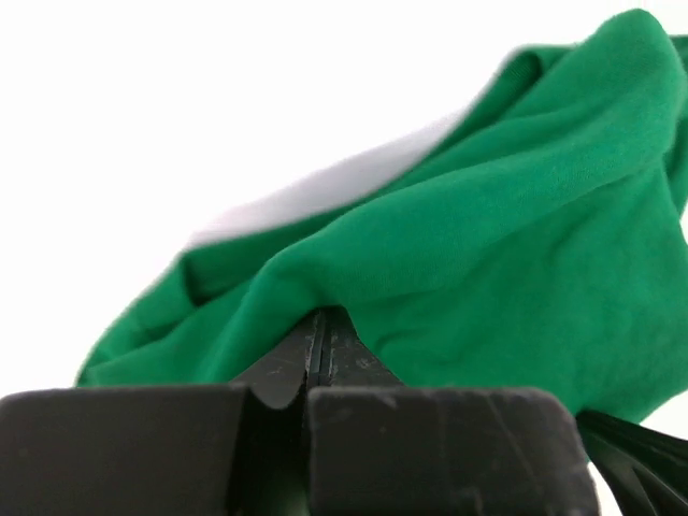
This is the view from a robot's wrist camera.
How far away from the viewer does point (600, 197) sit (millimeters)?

160 mm

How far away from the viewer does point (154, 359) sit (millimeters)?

147 mm

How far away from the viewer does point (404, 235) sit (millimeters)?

135 mm

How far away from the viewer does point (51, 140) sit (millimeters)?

123 mm

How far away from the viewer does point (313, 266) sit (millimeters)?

131 mm

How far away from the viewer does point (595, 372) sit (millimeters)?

187 mm

